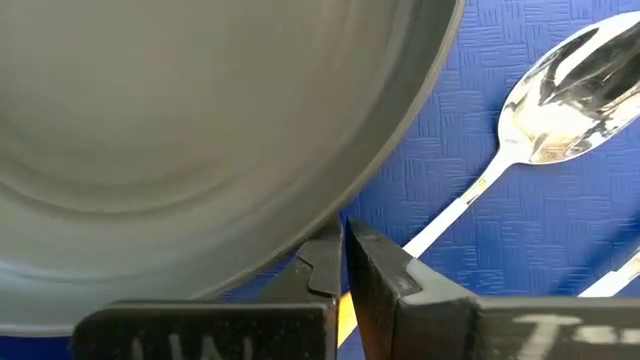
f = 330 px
Query: Using depth, how far is the spot at pixel x=146, y=115 from the spot at pixel x=124, y=43? Report lengths in cm.
Result: 3.4
Query: please estimate depth for the spot at pixel x=161, y=81
Report lengths in cm.
Result: 13.6
Query: Which one is deeper in the image, the spot at pixel x=117, y=296 or the spot at pixel x=124, y=43?
Result: spot at pixel x=124, y=43
Query: The spot at pixel x=423, y=133: less than 21 centimeters from camera? Return a boolean.
Result: True
Query: Distance between the spot at pixel x=577, y=155 and the spot at pixel x=31, y=104 please
Report lengths in cm.
Result: 22.5
